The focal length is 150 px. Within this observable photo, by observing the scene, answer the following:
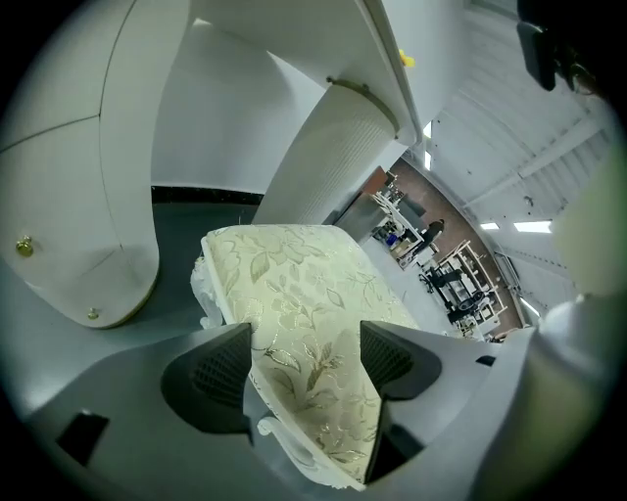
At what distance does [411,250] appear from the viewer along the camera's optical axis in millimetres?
2839

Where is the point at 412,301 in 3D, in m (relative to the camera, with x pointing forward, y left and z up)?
(2.277, -1.878, -0.935)

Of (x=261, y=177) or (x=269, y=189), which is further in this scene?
(x=261, y=177)

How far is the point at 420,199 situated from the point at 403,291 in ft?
13.66

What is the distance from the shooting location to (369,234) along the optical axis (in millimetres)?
1484

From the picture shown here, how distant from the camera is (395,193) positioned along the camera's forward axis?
3010 millimetres

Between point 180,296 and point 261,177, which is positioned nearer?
point 180,296

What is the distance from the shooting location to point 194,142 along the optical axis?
0.40 meters

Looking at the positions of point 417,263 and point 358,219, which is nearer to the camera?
point 358,219

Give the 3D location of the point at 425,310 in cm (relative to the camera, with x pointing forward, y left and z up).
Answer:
(241.4, -235.6, -122.3)

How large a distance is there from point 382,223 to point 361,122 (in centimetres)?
126.5

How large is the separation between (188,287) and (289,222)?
16.67 inches

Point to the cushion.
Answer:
(293,293)

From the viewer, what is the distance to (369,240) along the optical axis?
279.7cm

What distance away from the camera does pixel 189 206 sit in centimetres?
58.5

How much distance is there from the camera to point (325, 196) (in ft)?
1.57

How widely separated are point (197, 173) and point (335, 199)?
0.60 meters

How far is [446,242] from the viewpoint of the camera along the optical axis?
13.668 feet
